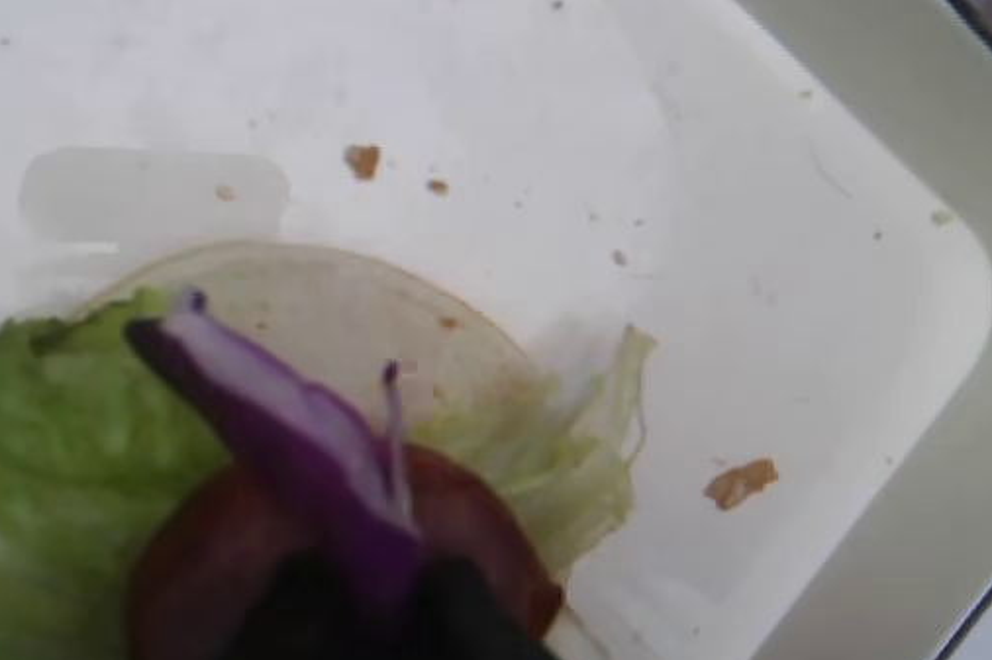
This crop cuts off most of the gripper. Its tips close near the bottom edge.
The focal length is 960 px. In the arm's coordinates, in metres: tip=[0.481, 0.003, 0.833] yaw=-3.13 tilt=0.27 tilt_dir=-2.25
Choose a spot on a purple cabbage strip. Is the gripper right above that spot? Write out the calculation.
Purple cabbage strip: pixel (302, 433)
Where the gripper would land: (381, 628)
Gap right in the image ≈ -0.010 m
Gap up in the image ≈ 0.026 m
Image right, in the arm's axes = (cos(yaw), sin(yaw)) = (cos(-3.13), sin(-3.13)) = (-1.000, -0.012)
Image up, in the arm's axes = (-sin(yaw), cos(yaw)) = (0.012, -1.000)
Move = gap right × image right + gap up × image up = -0.010 × (-1.000, -0.012) + 0.026 × (0.012, -1.000) = (0.010, -0.026) m
Target = tip + move = (0.481, 0.003) + (0.010, -0.026) = (0.491, -0.023) m
Distance to move = √(0.010² + (-0.026)²) = 0.028 m
Lined up (within 0.02 m)? 0.028 ≥ 0.02, so no
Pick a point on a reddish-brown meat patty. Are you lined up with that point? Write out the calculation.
Reddish-brown meat patty: pixel (202, 570)
Where the gripper would land: (381, 628)
Gap right in the image ≈ -0.022 m
Gap up in the image ≈ 0.008 m
Image right, in the arm's axes = (cos(yaw), sin(yaw)) = (cos(-3.13), sin(-3.13)) = (-1.000, -0.012)
Image up, in the arm's axes = (-sin(yaw), cos(yaw)) = (0.012, -1.000)
Move = gap right × image right + gap up × image up = -0.022 × (-1.000, -0.012) + 0.008 × (0.012, -1.000) = (0.022, -0.008) m
Target = tip + move = (0.481, 0.003) + (0.022, -0.008) = (0.503, -0.005) m
Distance to move = √(0.022² + (-0.008)²) = 0.023 m
Lined up (within 0.02 m)? 0.023 ≥ 0.02, so no
